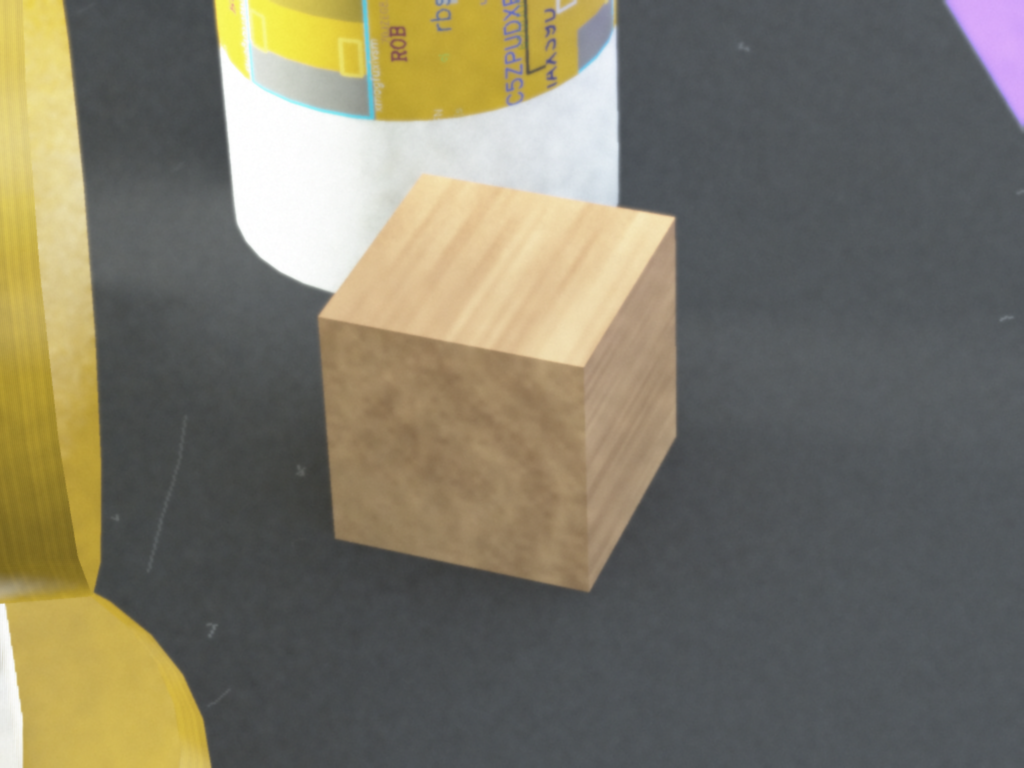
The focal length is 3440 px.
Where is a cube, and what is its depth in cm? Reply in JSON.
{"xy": [501, 379], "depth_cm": 56.0}
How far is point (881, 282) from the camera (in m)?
0.65
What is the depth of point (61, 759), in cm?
49.7
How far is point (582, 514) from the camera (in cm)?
57.0
